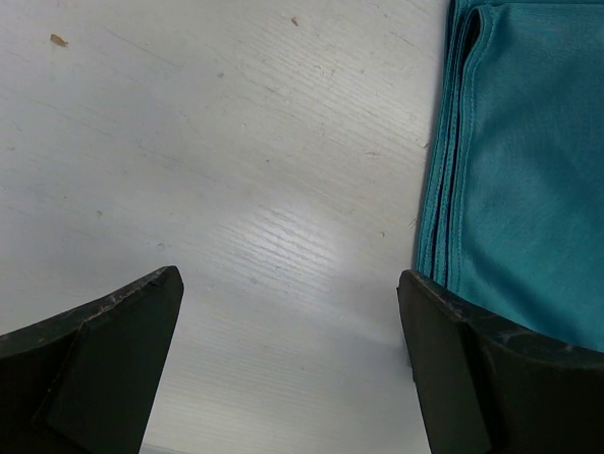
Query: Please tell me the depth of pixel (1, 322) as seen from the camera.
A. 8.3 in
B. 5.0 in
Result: A
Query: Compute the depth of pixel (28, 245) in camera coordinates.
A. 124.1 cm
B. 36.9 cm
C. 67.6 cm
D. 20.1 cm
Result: D
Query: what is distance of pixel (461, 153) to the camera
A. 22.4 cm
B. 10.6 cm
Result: A
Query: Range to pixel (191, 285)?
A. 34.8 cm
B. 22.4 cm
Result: B
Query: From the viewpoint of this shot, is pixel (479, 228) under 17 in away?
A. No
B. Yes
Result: B
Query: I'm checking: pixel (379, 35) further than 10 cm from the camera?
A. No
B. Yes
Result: B
